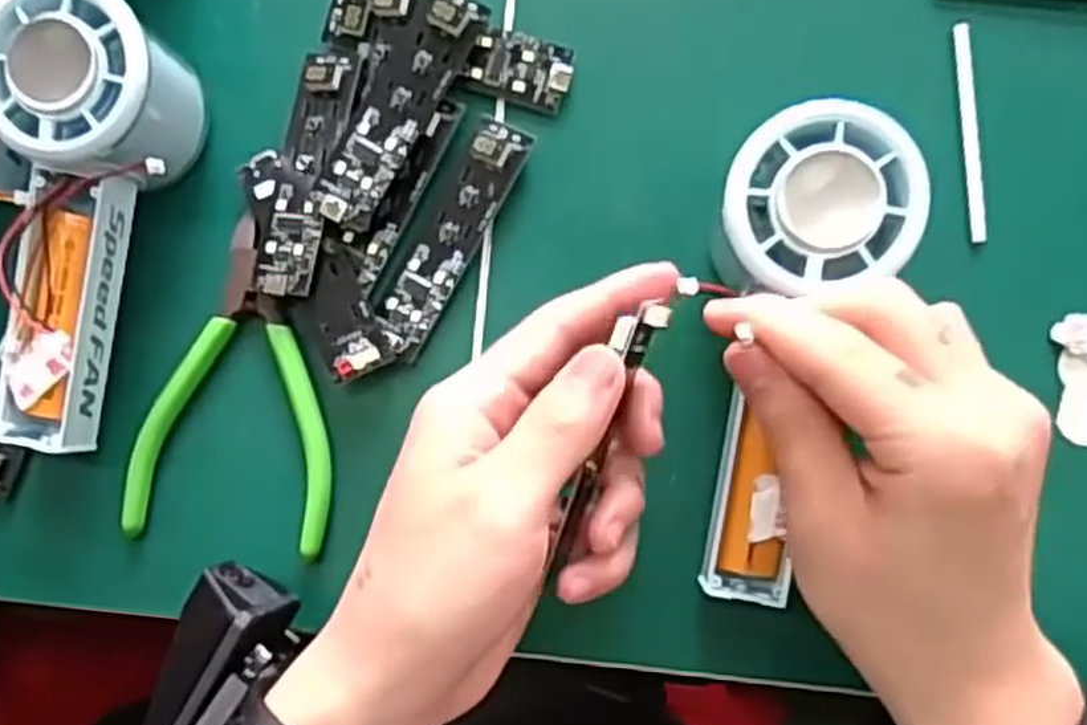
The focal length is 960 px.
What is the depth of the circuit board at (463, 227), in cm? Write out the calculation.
Edges: (520, 131), (395, 359)
Actual span ≈ 9.3 cm
Apparent span = √((520 - 395)² + (359 - 131)²) = 260 px
Distance = focal length × actual span / apparent span = 960 × 9.3 / 260 = 34.3 cm
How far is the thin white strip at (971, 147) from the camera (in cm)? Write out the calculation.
Edges: (961, 22), (979, 245)
Actual span ≈ 7.8 cm
Apparent span = √((979 - 961)² + (245 - 22)²) = 224 px
Distance = focal length × actual span / apparent span = 960 × 7.8 / 224 = 33.4 cm
